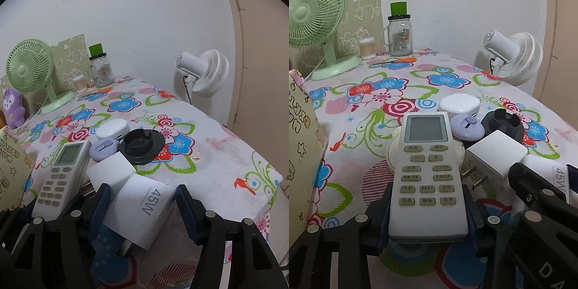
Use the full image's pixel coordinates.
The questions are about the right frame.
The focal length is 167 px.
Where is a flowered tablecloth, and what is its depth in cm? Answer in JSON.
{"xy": [375, 95], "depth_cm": 26.5}
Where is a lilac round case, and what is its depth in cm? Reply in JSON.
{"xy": [466, 128], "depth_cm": 16.4}
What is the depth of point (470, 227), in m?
0.08
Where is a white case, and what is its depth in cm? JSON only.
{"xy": [459, 103], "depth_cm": 19.9}
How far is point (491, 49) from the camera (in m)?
0.59
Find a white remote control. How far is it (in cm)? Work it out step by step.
Position in the image: (425, 171)
Edge pixels: (394, 178), (460, 175)
Size in pixels = sqrt((460 - 394)^2 + (178 - 175)^2) = 66 px
Physical size ≈ 4.3 cm
Distance = focal length * physical size / size in pixels = 167 * 4.3 / 66 = 10.9 cm
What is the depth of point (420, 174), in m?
0.11
